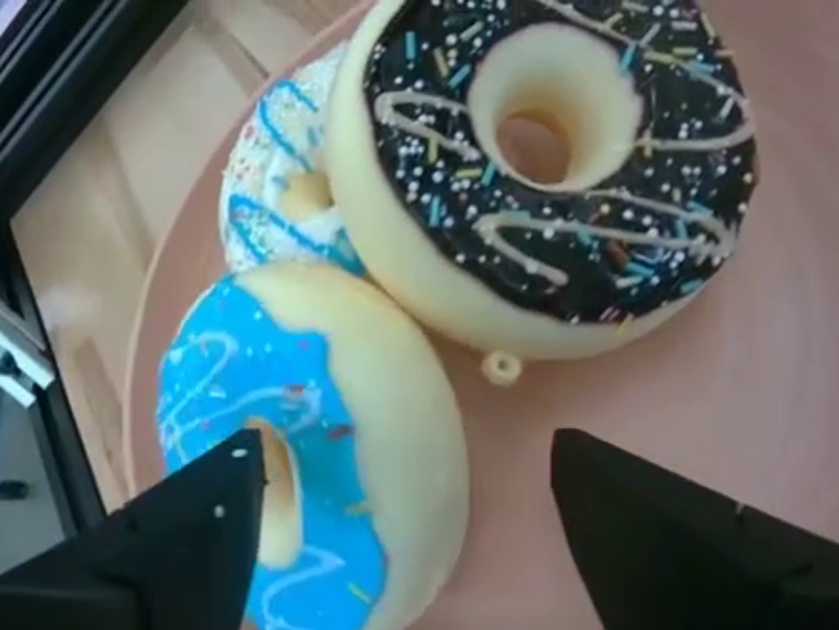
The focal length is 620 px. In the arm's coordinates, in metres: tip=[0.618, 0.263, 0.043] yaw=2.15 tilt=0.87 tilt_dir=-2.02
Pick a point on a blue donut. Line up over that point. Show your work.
Blue donut: pixel (312, 457)
Spot straight below the gripper: (415, 454)
Offset right in the picture ~ -0.018 m
Offset up in the picture ~ 0.000 m
Picture right, in the arm's axes = (cos(yaw), sin(yaw)) = (cos(2.15), sin(2.15)) = (-0.547, 0.837)
Picture up, in the arm's axes = (-sin(yaw), cos(yaw)) = (-0.837, -0.547)
Move = offset right * picture right + offset up * picture up = -0.018 * (-0.547, 0.837) + 0.000 * (-0.837, -0.547) = (0.010, -0.015) m
Goal = tip + move = (0.618, 0.263) + (0.010, -0.015) = (0.628, 0.248) m
Length of the move = sqrt(0.010**2 + (-0.015)**2) = 0.018 m
Already lined up (within 0.02 m)? 0.018 < 0.02, so yes
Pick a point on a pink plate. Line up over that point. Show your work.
Pink plate: pixel (805, 478)
Spot straight below the gripper: (415, 454)
Offset right in the picture ~ 0.060 m
Offset up in the picture ~ -0.006 m
Picture right, in the arm's axes = (cos(yaw), sin(yaw)) = (cos(2.15), sin(2.15)) = (-0.547, 0.837)
Picture up, in the arm's axes = (-sin(yaw), cos(yaw)) = (-0.837, -0.547)
Move = offset right * picture right + offset up * picture up = 0.060 * (-0.547, 0.837) + (-0.006) * (-0.837, -0.547) = (-0.028, 0.054) m
Goal = tip + move = (0.618, 0.263) + (-0.028, 0.054) = (0.590, 0.317) m
Length of the move = sqrt((-0.028)**2 + 0.054**2) = 0.061 m
Already lined up (within 0.02 m)? 0.061 >= 0.02, so no
